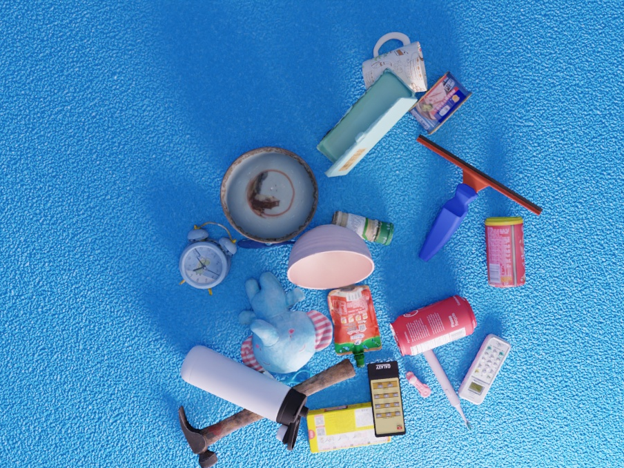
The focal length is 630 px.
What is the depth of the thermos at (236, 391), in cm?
110.1
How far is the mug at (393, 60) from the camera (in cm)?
107.5
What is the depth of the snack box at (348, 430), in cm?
117.7
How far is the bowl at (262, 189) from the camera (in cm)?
107.6
